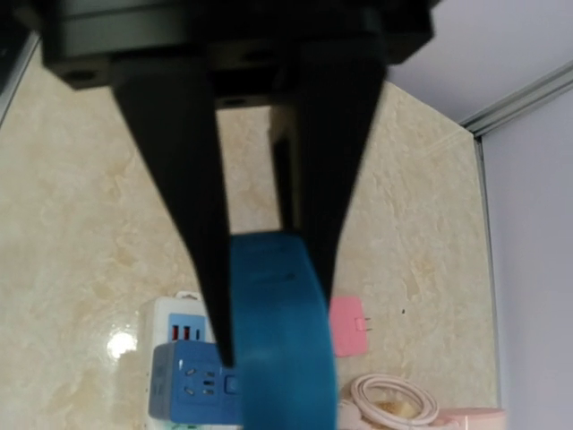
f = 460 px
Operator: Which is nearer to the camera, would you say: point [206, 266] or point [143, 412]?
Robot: Point [206, 266]
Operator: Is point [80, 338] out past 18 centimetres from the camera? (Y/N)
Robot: Y
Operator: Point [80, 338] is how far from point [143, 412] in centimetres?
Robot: 8 centimetres
